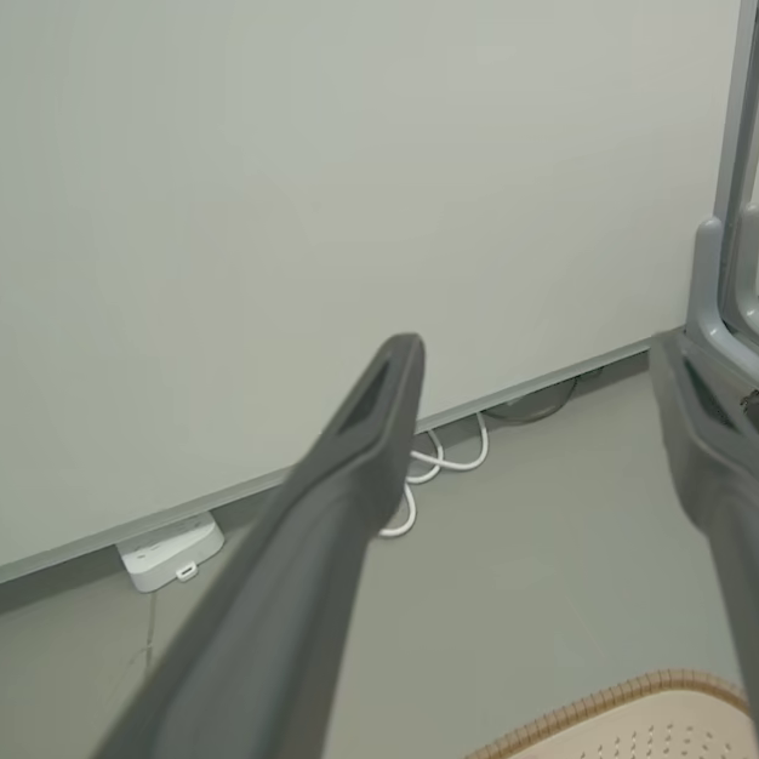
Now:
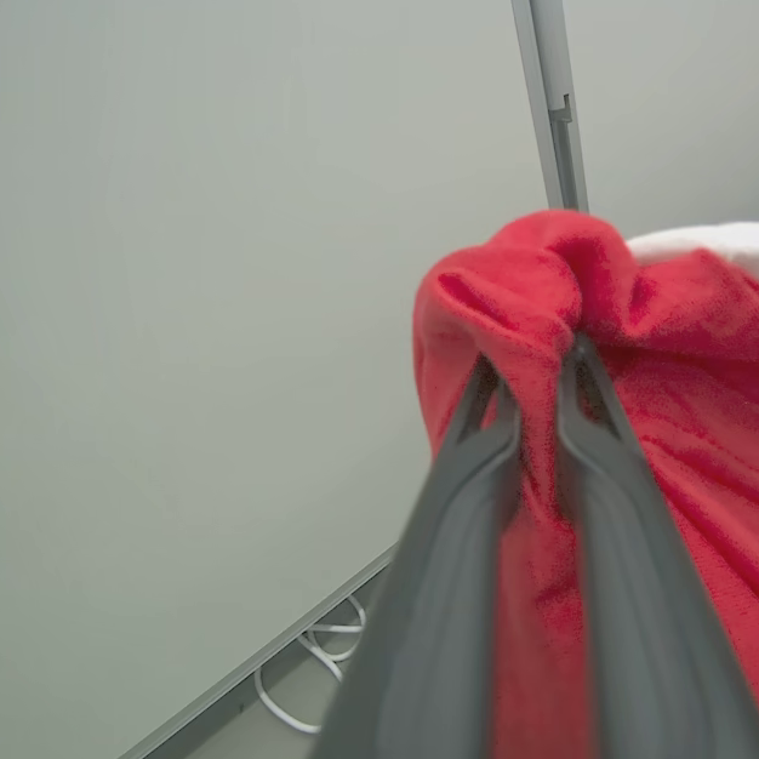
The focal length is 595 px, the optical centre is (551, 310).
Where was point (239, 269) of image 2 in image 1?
[430, 77]
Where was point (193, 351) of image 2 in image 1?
[371, 143]
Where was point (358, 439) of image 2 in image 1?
[486, 284]
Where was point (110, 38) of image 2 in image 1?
out of view
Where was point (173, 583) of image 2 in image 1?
[298, 358]
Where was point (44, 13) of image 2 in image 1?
out of view
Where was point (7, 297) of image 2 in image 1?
[232, 37]
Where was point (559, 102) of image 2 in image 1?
out of view
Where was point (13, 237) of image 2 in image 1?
out of view
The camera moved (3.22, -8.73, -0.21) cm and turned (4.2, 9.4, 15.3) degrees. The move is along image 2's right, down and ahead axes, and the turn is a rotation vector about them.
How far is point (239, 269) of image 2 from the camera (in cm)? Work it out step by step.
In image 1: (430, 77)
Lens distortion: small
Without the rotation = (430, 77) rotated by (-4.2, -9.4, -15.3) degrees = (275, 168)
Disparity in y = 168 - 269 = -101 px
Pixels from centre = 168 - 310 = -142 px
Depth = (focal length * move down - pixels from centre * move ahead) / disparity = (595 * (-8.73) - (-142) * (-0.21)) / (-101) = (-5194.35 - 29.82) / (-101) = -5224.17 / (-101) = 51.7 cm
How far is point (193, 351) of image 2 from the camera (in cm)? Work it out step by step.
In image 1: (371, 143)
Lens distortion: small
Without the rotation = (371, 143) rotated by (-4.2, -9.4, -15.3) degrees = (227, 248)
Disparity in y = 248 - 351 = -103 px
Pixels from centre = 248 - 310 = -62 px
Depth = (focal length * move down - pixels from centre * move ahead) / disparity = (595 * (-8.73) - (-62) * (-0.21)) / (-103) = (-5194.35 - 13.02) / (-103) = -5207.37 / (-103) = 50.6 cm
